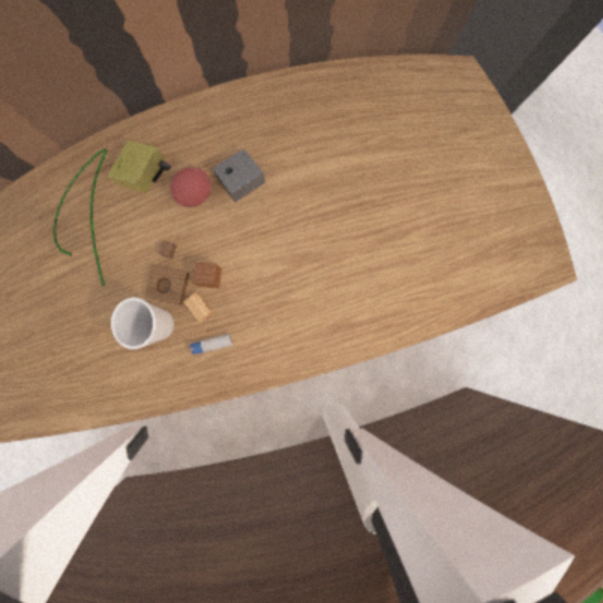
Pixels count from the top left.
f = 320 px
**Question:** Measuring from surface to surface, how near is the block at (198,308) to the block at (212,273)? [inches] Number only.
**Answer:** 0.4

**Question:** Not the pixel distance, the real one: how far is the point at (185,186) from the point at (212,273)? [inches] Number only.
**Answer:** 5.5

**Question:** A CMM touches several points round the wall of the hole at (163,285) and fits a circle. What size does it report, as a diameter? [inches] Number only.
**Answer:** 1.1

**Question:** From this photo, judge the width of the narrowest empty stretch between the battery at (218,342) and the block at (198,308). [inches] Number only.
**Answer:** 1.1

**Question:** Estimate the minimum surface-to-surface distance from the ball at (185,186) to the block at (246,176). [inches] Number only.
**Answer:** 0.5

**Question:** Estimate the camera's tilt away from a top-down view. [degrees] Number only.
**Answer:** 5

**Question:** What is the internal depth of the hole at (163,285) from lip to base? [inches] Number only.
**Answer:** 0.5

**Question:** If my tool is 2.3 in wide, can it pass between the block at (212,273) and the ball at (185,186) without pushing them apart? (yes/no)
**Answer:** Yes.

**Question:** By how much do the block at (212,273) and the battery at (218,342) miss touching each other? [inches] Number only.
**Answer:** 2.9

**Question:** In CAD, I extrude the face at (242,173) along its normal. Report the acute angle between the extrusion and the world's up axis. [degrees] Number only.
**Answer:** 1

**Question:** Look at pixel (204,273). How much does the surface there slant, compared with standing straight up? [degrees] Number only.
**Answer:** 90

